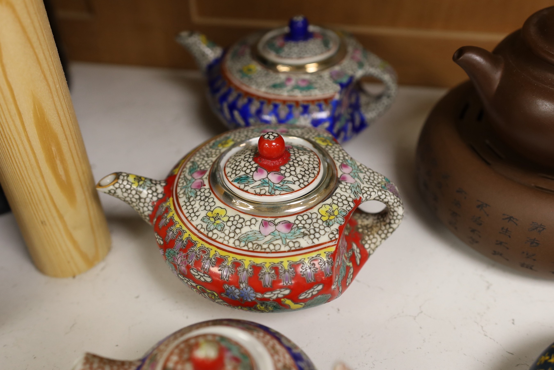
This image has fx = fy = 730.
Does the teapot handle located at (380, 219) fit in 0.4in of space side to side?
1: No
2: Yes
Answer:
1
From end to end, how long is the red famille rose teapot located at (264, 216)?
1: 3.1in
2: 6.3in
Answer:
2
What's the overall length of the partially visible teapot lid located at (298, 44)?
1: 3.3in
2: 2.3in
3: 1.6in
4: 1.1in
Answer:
2
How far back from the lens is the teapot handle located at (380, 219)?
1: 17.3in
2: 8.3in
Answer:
1
